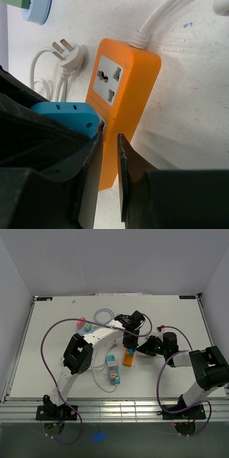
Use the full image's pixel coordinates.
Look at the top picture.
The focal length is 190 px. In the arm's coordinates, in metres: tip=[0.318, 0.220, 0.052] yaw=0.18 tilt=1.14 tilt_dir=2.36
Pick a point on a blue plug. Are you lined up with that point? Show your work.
Blue plug: pixel (65, 112)
Where the gripper would land if lowered straight down: (142, 134)
Gap right in the picture ~ -0.007 m
Gap up in the picture ~ 0.021 m
Picture right, in the arm's axes = (cos(yaw), sin(yaw)) = (cos(0.18), sin(0.18)) = (0.984, 0.179)
Picture up, in the arm's axes = (-sin(yaw), cos(yaw)) = (-0.179, 0.984)
Move = gap right * picture right + gap up * picture up = -0.007 * (0.984, 0.179) + 0.021 * (-0.179, 0.984) = (-0.011, 0.019) m
Target = tip + move = (0.318, 0.220) + (-0.011, 0.019) = (0.307, 0.239) m
Distance to move = sqrt((-0.011)**2 + 0.019**2) = 0.022 m
Lined up (within 0.02 m)? 0.022 >= 0.02, so no
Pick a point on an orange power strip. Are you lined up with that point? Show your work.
Orange power strip: pixel (127, 71)
Where the gripper would land if lowered straight down: (142, 134)
Gap right in the picture ~ 0.015 m, ignoring height (the point only appears left of the landing spot because of the viewpoint)
Gap up in the picture ~ 0.051 m
Picture right, in the arm's axes = (cos(yaw), sin(yaw)) = (cos(0.18), sin(0.18)) = (0.984, 0.179)
Picture up, in the arm's axes = (-sin(yaw), cos(yaw)) = (-0.179, 0.984)
Move = gap right * picture right + gap up * picture up = 0.015 * (0.984, 0.179) + 0.051 * (-0.179, 0.984) = (0.006, 0.053) m
Target = tip + move = (0.318, 0.220) + (0.006, 0.053) = (0.324, 0.273) m
Distance to move = sqrt(0.006**2 + 0.053**2) = 0.053 m
Lined up (within 0.02 m)? 0.053 >= 0.02, so no
